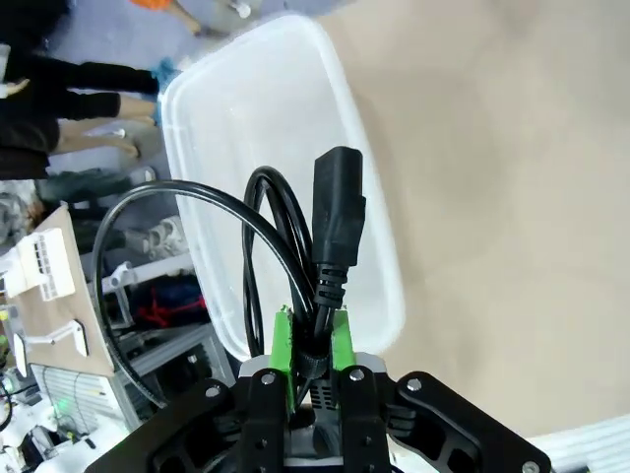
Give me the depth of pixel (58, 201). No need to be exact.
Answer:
It's 150 centimeters away.
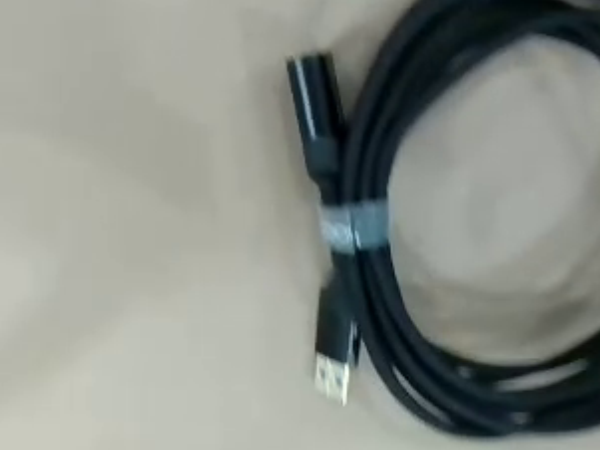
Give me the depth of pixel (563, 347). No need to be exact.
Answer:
It's 23 centimeters away.
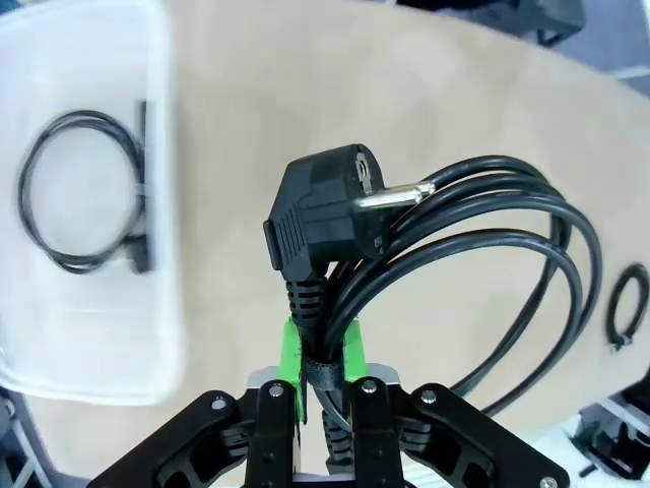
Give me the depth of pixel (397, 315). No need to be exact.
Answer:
It's 42 centimeters away.
